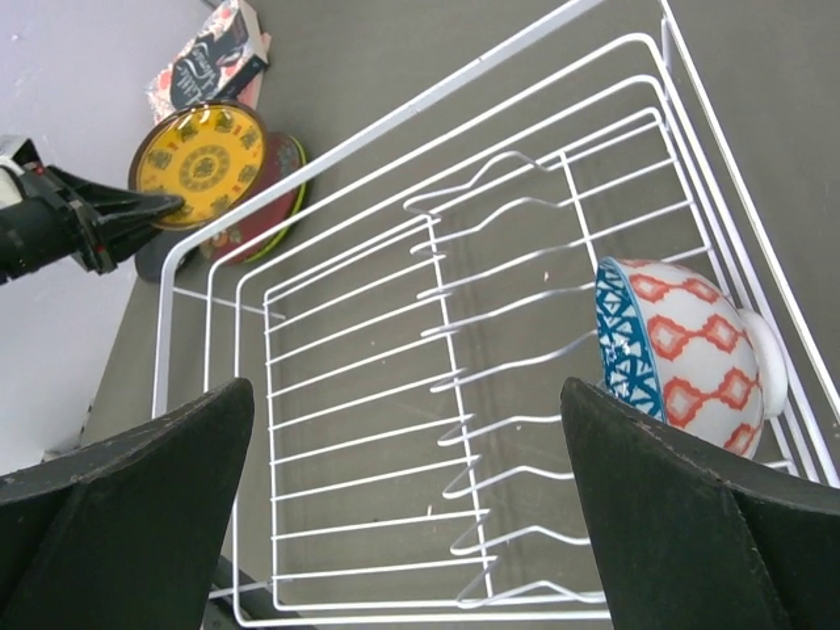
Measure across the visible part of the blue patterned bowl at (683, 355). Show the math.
True size ≈ 9.8 cm
Opposite edges: (597, 308), (785, 396)
Size in the image = √((785 - 597)² + (396 - 308)²) = 208 px
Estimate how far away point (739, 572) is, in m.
0.068
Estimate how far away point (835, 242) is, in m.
0.273
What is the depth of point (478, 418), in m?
0.363
